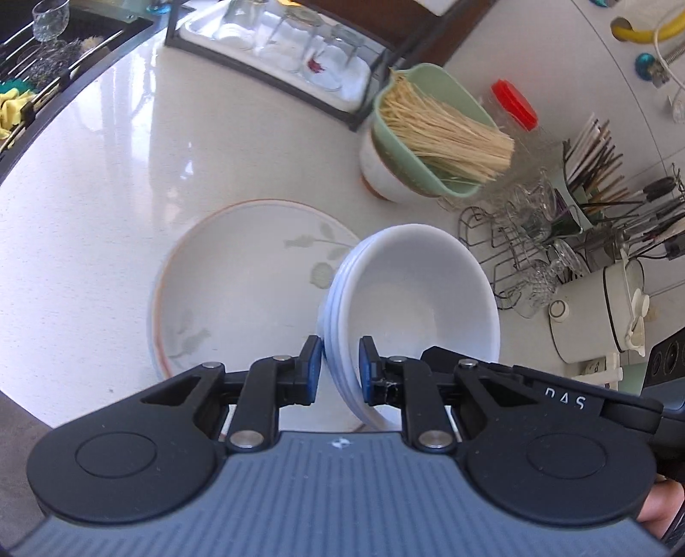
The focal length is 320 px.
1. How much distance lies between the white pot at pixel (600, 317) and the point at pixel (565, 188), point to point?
~23.3 centimetres
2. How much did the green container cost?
The photo can't tell me that.
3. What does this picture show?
It shows a gripper holding white bowls above a plate on a kitchen counter, with glasses, utensils and a green container nearby.
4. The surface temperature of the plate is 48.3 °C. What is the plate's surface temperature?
48.3 °C
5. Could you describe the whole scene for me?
A black gripper is holding white bowls over a large plate with a faded leaf pattern on a glossy pale counter. Behind them are a green container full of thin pale sticks, a tray of upside-down glasses and a cluster of utensils. Part of a sink or drying rack shows in the top left corner, and a hand is visible at the lower right.
